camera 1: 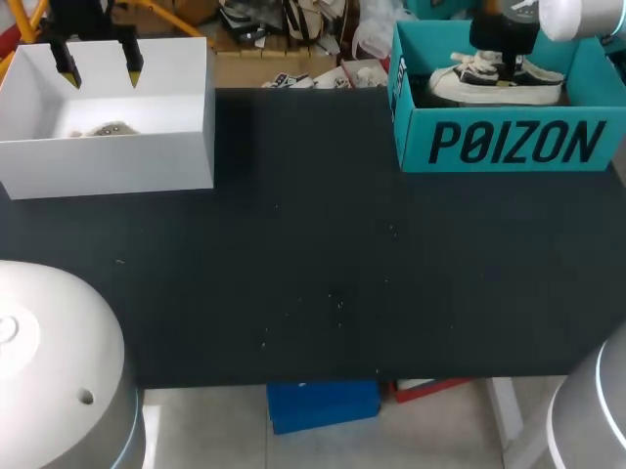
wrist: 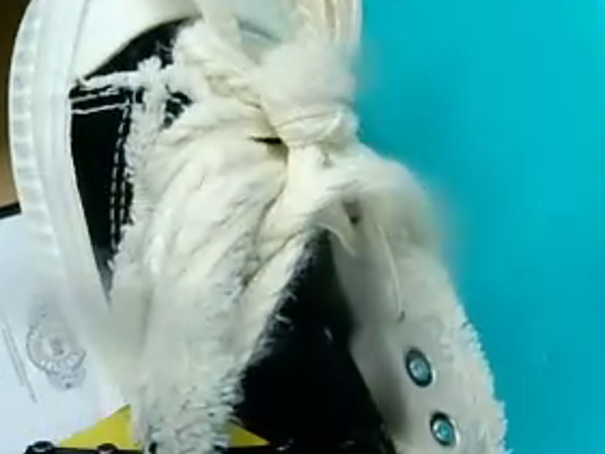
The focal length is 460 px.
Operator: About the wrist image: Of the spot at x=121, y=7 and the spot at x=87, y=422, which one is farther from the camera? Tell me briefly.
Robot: The spot at x=87, y=422, by depth.
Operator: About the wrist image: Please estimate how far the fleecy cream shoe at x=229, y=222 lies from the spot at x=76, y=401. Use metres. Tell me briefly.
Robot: Around 0.137 m, point to point.
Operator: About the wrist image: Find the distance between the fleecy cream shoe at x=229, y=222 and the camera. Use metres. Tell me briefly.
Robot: It's about 0.085 m away.
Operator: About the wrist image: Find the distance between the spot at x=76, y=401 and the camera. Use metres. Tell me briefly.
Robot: 0.166 m.
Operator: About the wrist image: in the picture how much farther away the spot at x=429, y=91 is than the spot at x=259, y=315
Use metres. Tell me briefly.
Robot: That's about 0.059 m.
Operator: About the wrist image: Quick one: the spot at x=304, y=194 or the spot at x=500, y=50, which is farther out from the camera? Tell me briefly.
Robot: I'd go with the spot at x=500, y=50.
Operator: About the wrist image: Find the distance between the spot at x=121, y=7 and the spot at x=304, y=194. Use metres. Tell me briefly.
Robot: It comes to 0.063 m.
